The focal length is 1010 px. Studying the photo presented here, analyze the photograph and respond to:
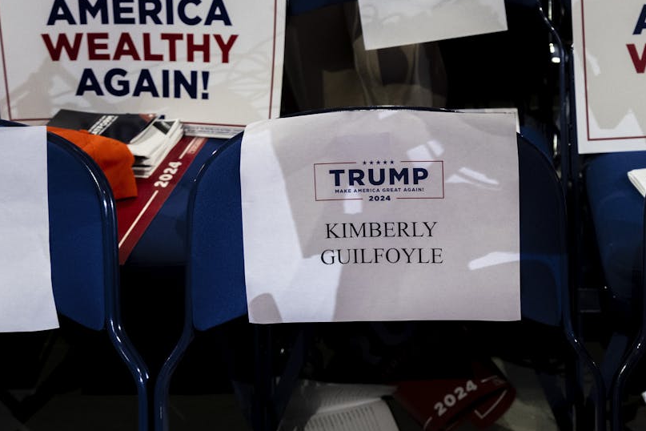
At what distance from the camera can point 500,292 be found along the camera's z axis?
144cm

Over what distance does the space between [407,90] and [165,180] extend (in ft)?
2.48

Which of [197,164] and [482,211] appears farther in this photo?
[197,164]

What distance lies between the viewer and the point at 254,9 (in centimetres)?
216

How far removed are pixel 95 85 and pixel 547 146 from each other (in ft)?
3.44

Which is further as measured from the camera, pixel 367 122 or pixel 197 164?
pixel 197 164

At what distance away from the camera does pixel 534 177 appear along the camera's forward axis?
142 centimetres

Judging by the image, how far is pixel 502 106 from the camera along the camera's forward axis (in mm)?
2982

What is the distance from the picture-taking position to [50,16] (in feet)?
7.22

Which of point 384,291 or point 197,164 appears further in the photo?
point 197,164

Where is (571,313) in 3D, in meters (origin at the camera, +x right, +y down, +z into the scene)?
(0.42, 0.16, 1.68)

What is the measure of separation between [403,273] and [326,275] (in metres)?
0.11

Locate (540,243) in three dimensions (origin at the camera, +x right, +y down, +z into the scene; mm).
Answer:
(312, 40, 1441)

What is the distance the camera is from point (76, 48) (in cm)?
220

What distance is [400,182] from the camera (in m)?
1.43

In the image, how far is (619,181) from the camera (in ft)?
6.52

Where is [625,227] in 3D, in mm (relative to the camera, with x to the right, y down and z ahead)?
(559, 23, 1852)

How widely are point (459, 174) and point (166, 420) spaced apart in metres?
0.55

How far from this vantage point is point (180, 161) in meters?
2.06

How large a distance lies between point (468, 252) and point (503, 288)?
0.23ft

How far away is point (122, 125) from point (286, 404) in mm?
662
